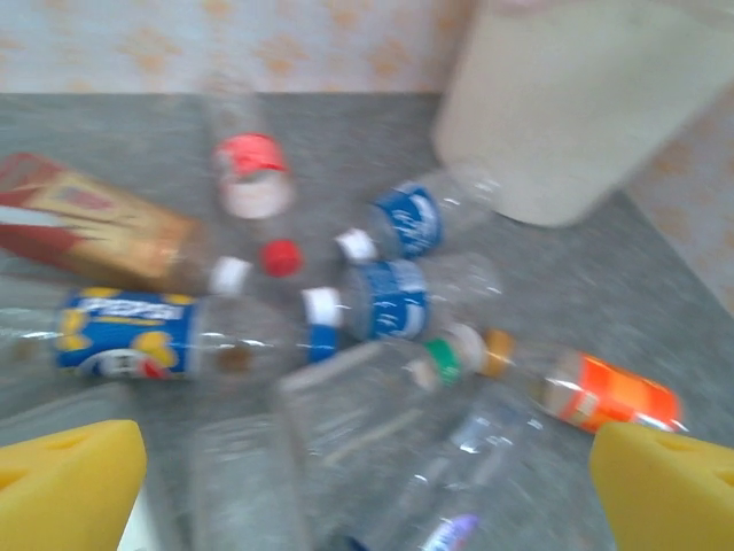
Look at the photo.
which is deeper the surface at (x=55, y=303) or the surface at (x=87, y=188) The surface at (x=87, y=188)
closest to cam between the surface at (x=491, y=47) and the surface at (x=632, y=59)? The surface at (x=632, y=59)
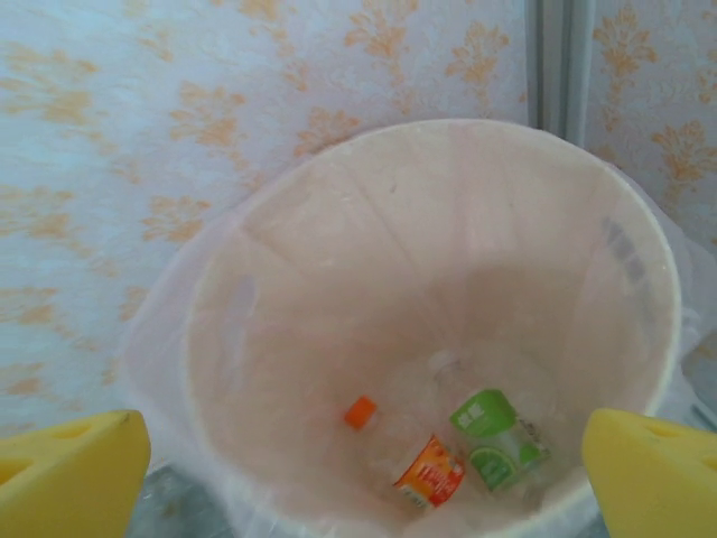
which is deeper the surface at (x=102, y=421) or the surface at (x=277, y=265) The surface at (x=277, y=265)
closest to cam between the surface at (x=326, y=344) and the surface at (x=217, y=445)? The surface at (x=217, y=445)
